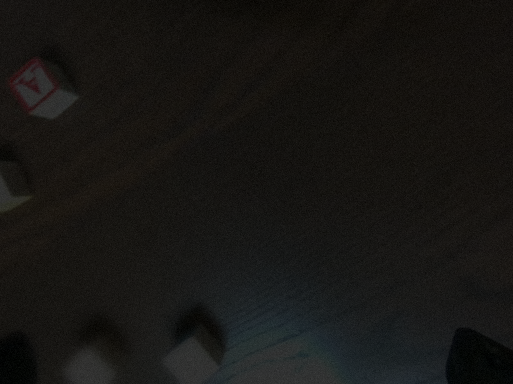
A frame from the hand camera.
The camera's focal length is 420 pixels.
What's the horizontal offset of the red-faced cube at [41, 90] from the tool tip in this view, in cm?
14cm to the left

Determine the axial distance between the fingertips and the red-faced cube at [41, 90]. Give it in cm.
23cm

